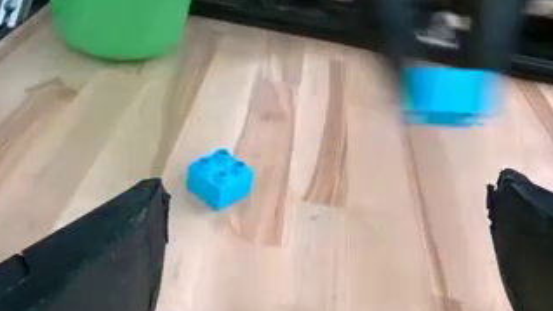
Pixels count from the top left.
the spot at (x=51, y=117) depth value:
0.423 metres
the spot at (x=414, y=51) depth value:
0.255 metres
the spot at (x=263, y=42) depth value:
0.594 metres
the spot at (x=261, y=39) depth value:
0.602 metres
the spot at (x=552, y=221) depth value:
0.085 metres
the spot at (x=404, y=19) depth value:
0.261 metres
